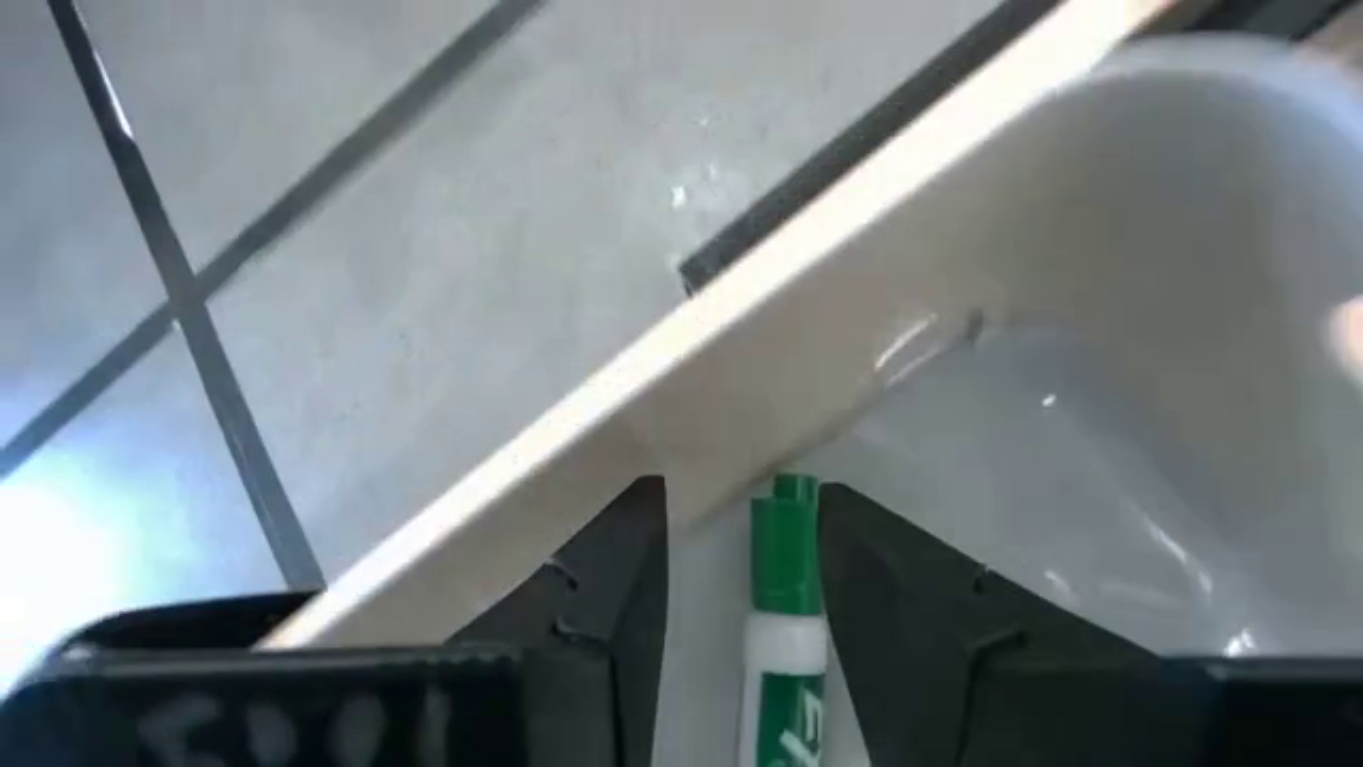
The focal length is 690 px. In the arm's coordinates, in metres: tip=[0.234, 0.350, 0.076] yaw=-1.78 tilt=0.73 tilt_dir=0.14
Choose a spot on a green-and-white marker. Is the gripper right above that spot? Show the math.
Green-and-white marker: at (786, 618)
Going straight down, the gripper lands at: (787, 535)
Offset right in the picture ≈ -0.002 m
Offset up in the picture ≈ -0.016 m
Picture right, in the arm's axes = (cos(yaw), sin(yaw)) = (cos(-1.78), sin(-1.78)) = (-0.208, -0.978)
Picture up, in the arm's axes = (-sin(yaw), cos(yaw)) = (0.978, -0.208)
Move = offset right * picture right + offset up * picture up = -0.002 * (-0.208, -0.978) + (-0.016) * (0.978, -0.208) = (-0.015, 0.005) m
Target = tip + move = (0.234, 0.350) + (-0.015, 0.005) = (0.219, 0.355) m
Distance to move = sqrt((-0.015)^2 + 0.005^2) = 0.016 m
Lined up (within 0.02 m)? 0.016 < 0.02, so yes
